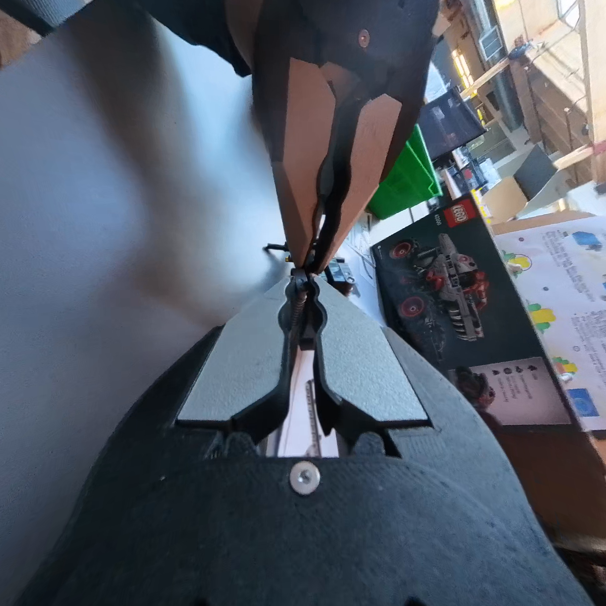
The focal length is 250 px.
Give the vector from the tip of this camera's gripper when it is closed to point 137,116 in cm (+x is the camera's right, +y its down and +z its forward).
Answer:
(-11.9, -12.0, 3.0)

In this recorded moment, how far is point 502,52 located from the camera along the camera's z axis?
499.9 centimetres

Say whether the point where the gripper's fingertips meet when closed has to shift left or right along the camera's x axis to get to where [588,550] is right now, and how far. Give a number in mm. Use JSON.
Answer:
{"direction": "right", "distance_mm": 239}

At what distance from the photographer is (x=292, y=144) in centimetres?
12.5

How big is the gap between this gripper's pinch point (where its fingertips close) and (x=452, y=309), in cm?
21.8

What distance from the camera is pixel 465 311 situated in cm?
27.8

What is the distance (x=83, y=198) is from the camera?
0.463 ft

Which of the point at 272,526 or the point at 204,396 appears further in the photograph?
the point at 204,396

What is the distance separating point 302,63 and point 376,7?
40mm

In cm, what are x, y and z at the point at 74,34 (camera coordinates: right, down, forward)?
(-15.3, -18.0, 17.1)

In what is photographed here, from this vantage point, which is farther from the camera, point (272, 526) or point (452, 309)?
point (452, 309)

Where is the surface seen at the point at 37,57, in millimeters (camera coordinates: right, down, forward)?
(-156, -144, 149)

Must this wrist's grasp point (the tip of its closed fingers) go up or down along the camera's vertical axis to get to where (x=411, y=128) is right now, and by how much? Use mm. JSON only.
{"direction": "up", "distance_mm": 84}

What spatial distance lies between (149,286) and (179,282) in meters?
0.018

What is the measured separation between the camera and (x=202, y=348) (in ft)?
0.281

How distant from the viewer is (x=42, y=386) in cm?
10.6

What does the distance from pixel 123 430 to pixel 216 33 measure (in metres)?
0.248

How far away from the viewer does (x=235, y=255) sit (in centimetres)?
20.3

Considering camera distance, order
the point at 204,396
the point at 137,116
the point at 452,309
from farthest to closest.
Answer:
the point at 452,309, the point at 137,116, the point at 204,396

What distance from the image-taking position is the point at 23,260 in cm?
11.5

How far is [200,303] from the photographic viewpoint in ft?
0.550

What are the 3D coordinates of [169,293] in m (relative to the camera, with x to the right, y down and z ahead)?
(-0.082, -0.006, 0.156)

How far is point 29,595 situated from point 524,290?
496mm

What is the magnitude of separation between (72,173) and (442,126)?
1.855m

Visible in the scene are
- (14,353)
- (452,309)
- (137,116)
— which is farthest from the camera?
(452,309)

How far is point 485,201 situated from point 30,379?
2.561 m

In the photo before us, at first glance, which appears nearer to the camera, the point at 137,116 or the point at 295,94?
the point at 295,94
